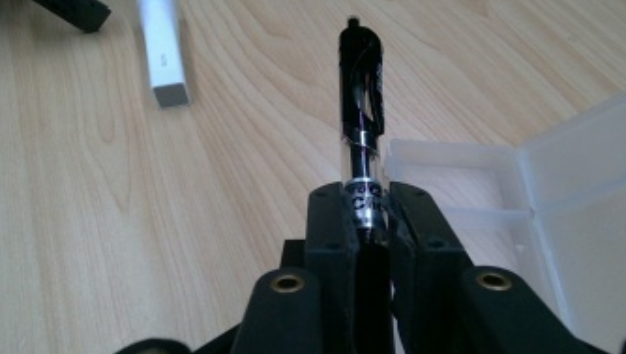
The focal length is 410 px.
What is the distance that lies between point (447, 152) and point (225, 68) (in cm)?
15.3

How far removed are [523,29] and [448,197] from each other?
18.1cm

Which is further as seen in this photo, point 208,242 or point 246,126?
point 246,126

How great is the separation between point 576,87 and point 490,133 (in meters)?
0.088

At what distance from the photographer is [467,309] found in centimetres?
6.4

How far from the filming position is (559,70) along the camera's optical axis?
0.290 meters

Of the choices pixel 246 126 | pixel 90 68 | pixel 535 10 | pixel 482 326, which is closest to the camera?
pixel 482 326

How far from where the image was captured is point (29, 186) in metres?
0.220

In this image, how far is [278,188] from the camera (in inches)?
8.86

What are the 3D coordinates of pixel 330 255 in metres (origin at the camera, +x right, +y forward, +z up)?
(0.003, 0.073, -0.014)

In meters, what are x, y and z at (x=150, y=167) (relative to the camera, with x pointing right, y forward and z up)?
(-0.089, 0.229, 0.005)

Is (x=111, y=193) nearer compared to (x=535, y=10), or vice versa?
(x=111, y=193)

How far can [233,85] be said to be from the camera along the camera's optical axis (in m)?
0.267

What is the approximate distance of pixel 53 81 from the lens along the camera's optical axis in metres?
0.263

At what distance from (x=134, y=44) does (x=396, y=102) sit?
18.2 centimetres

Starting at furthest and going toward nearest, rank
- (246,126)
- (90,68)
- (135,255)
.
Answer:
(90,68), (246,126), (135,255)

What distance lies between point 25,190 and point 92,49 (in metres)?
0.111

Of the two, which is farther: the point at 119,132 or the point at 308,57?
the point at 308,57

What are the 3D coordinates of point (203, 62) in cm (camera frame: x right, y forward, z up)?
(-7.3, 27.7, 7.6)

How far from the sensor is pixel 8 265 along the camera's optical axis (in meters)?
0.196

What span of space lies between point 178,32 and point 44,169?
0.117m

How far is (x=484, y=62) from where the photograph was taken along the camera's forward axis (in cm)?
29.1

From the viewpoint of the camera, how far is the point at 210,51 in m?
0.284
